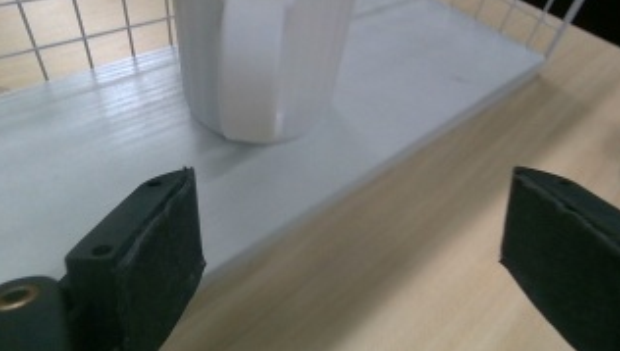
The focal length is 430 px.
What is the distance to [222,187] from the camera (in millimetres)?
200

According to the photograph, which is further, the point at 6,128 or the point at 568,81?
the point at 568,81

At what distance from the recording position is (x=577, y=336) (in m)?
0.07

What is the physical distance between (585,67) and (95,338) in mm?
425

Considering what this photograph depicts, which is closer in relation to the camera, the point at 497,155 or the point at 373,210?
the point at 373,210

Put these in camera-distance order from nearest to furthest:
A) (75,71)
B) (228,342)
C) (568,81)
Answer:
1. (228,342)
2. (75,71)
3. (568,81)

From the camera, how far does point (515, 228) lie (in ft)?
0.30

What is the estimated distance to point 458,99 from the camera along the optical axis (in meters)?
0.28

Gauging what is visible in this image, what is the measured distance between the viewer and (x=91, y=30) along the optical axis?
301mm

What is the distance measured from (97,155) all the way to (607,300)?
20.3 centimetres

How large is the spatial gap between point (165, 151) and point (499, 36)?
11.42 inches

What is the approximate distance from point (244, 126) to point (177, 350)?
8.8 centimetres

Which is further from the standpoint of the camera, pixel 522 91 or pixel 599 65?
pixel 599 65

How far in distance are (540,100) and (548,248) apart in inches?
11.02

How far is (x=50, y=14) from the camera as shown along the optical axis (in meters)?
0.31

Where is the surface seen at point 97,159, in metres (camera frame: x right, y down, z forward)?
(-0.101, -0.007, 0.201)

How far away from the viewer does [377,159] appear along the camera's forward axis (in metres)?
0.23

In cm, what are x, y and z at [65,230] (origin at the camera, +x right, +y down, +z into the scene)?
(-10.0, 2.3, 17.4)

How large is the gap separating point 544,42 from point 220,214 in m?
0.35

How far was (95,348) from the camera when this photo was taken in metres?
0.07

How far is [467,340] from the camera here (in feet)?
0.59

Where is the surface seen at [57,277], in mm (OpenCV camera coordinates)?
(-95, 39, 161)

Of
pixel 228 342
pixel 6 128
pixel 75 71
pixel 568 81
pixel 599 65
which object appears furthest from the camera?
pixel 599 65
